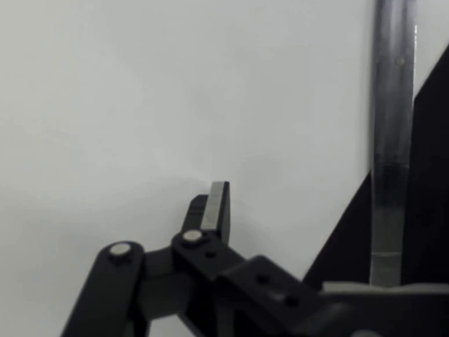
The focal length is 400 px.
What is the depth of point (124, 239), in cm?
16.8
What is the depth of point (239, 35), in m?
0.152
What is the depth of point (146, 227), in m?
0.167
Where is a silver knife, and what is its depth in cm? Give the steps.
Position in the image: (392, 113)
Endpoints: (369, 123), (412, 125)
Size in pixels = √((412 − 369)² + (125 − 123)²) = 43 px
Actual size ≈ 1.7 cm
Depth = focal length × actual size / size in pixels = 400 × 1.7 / 43 = 15.8 cm
